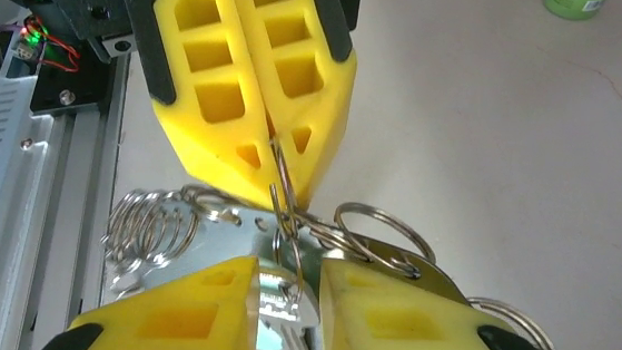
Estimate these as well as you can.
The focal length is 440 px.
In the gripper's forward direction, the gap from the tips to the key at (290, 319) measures 0.8 centimeters.
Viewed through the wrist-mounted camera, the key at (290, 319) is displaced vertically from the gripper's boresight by 2.3 centimeters down.
